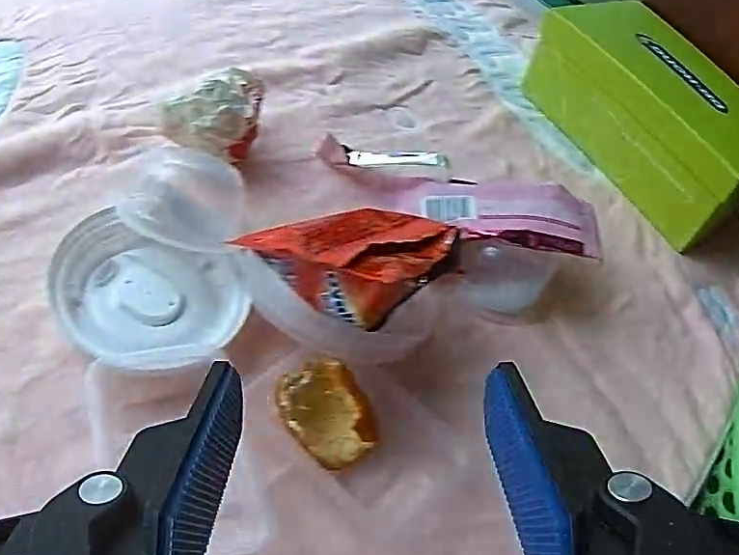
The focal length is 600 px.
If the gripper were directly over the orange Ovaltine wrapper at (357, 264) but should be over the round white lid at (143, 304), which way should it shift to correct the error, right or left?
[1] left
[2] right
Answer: [1] left
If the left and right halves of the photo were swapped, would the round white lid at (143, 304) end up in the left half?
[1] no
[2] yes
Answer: [1] no
